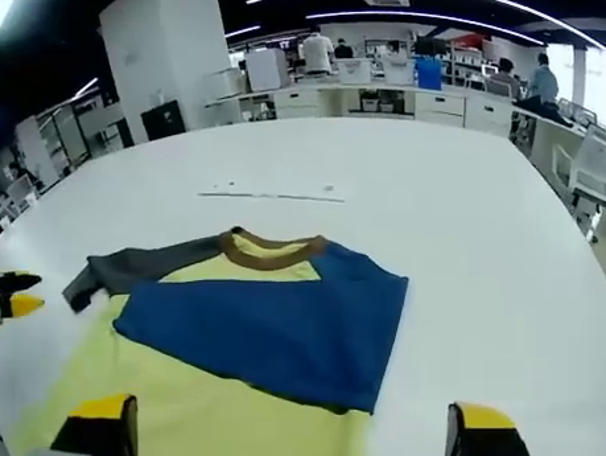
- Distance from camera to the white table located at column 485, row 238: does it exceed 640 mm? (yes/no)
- no
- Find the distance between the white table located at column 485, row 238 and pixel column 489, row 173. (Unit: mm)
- 268 mm
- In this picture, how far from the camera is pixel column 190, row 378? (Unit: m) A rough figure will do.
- 0.21 m
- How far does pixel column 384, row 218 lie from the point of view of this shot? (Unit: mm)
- 385 mm
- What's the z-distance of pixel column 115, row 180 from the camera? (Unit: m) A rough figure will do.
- 0.82 m
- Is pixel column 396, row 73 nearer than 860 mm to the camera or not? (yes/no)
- no
